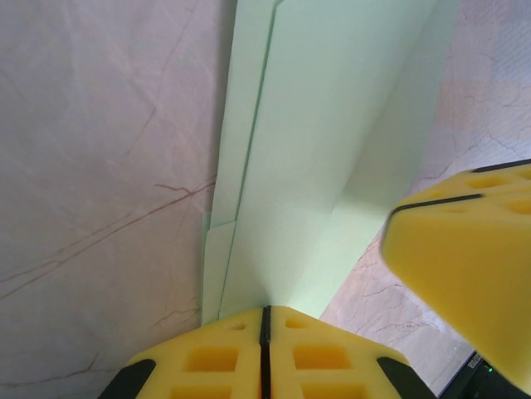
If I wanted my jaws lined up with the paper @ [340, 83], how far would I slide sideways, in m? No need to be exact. 0.02 right
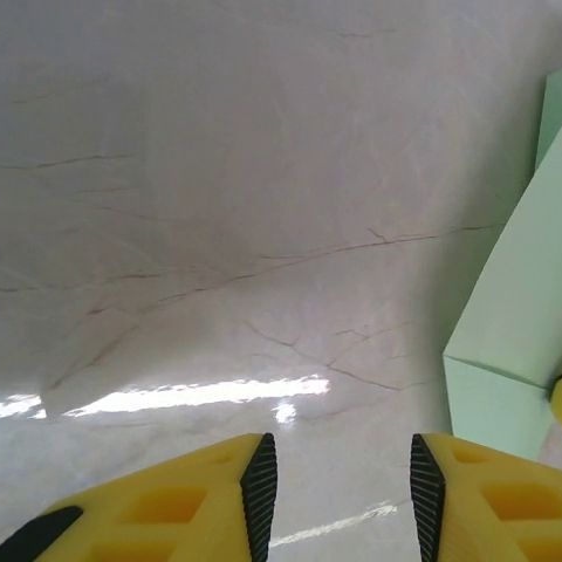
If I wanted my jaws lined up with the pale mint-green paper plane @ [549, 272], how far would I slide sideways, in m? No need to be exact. 0.07 right
